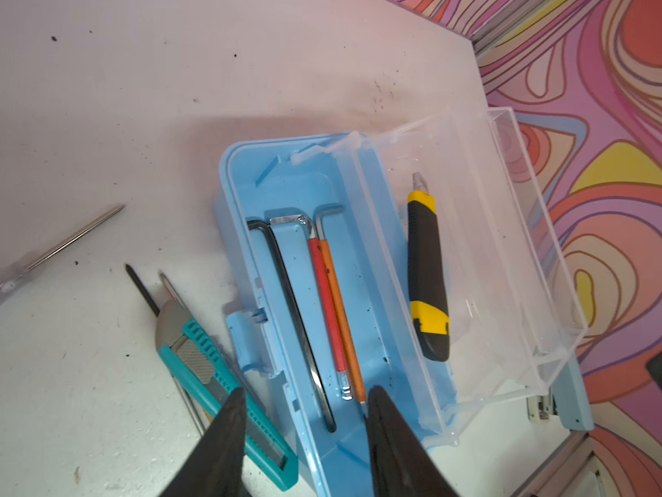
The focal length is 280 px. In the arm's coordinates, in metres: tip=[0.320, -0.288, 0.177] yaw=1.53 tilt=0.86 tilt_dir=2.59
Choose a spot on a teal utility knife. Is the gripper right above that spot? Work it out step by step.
Teal utility knife: pixel (212, 368)
Where the gripper would land: (210, 363)
Gap right in the image ≈ 0.002 m
Gap up in the image ≈ -0.004 m
Image right, in the arm's axes = (cos(yaw), sin(yaw)) = (cos(1.53), sin(1.53)) = (0.041, 0.999)
Image up, in the arm's axes = (-sin(yaw), cos(yaw)) = (-0.999, 0.041)
Move = gap right × image right + gap up × image up = 0.002 × (0.041, 0.999) + (-0.004) × (-0.999, 0.041) = (0.004, 0.002) m
New position = tip + move = (0.320, -0.288) + (0.004, 0.002) = (0.324, -0.286) m
Length of the move = √(0.004² + 0.002²) = 0.004 m
Lined up (within 0.02 m)? 0.004 < 0.02, so yes
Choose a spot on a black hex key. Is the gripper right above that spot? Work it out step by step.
Black hex key: pixel (292, 303)
Where the gripper would land: (210, 363)
Gap right in the image ≈ 0.076 m
Gap up in the image ≈ 0.043 m
Image right, in the arm's axes = (cos(yaw), sin(yaw)) = (cos(1.53), sin(1.53)) = (0.041, 0.999)
Image up, in the arm's axes = (-sin(yaw), cos(yaw)) = (-0.999, 0.041)
Move = gap right × image right + gap up × image up = 0.076 × (0.041, 0.999) + 0.043 × (-0.999, 0.041) = (-0.040, 0.078) m
New position = tip + move = (0.320, -0.288) + (-0.040, 0.078) = (0.280, -0.210) m
Length of the move = √((-0.040)² + 0.078²) = 0.088 m
Lined up (within 0.02 m)? 0.088 ≥ 0.02, so no
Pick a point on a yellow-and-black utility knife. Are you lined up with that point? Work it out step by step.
Yellow-and-black utility knife: pixel (425, 276)
Where the gripper would land: (210, 363)
Gap right in the image ≈ 0.161 m
Gap up in the image ≈ 0.062 m
Image right, in the arm's axes = (cos(yaw), sin(yaw)) = (cos(1.53), sin(1.53)) = (0.041, 0.999)
Image up, in the arm's axes = (-sin(yaw), cos(yaw)) = (-0.999, 0.041)
Move = gap right × image right + gap up × image up = 0.161 × (0.041, 0.999) + 0.062 × (-0.999, 0.041) = (-0.055, 0.163) m
New position = tip + move = (0.320, -0.288) + (-0.055, 0.163) = (0.265, -0.125) m
Length of the move = √((-0.055)² + 0.163²) = 0.172 m
Lined up (within 0.02 m)? 0.172 ≥ 0.02, so no
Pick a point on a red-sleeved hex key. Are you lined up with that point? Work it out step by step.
Red-sleeved hex key: pixel (329, 303)
Where the gripper would land: (210, 363)
Gap right in the image ≈ 0.117 m
Gap up in the image ≈ 0.045 m
Image right, in the arm's axes = (cos(yaw), sin(yaw)) = (cos(1.53), sin(1.53)) = (0.041, 0.999)
Image up, in the arm's axes = (-sin(yaw), cos(yaw)) = (-0.999, 0.041)
Move = gap right × image right + gap up × image up = 0.117 × (0.041, 0.999) + 0.045 × (-0.999, 0.041) = (-0.040, 0.119) m
New position = tip + move = (0.320, -0.288) + (-0.040, 0.119) = (0.280, -0.169) m
Length of the move = √((-0.040)² + 0.119²) = 0.126 m
Lined up (within 0.02 m)? 0.126 ≥ 0.02, so no
